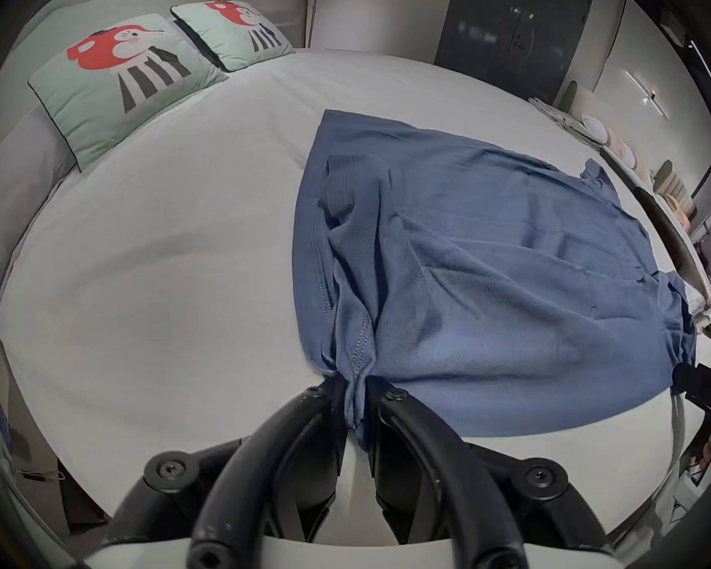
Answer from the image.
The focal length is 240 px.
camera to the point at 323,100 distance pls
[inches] 11.4
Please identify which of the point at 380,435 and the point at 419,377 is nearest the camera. point at 380,435
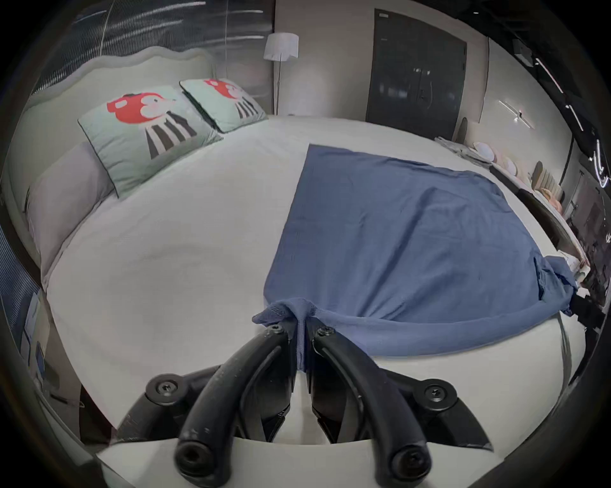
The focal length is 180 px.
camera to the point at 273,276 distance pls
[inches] 6.3
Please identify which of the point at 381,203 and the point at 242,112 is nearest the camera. point at 381,203
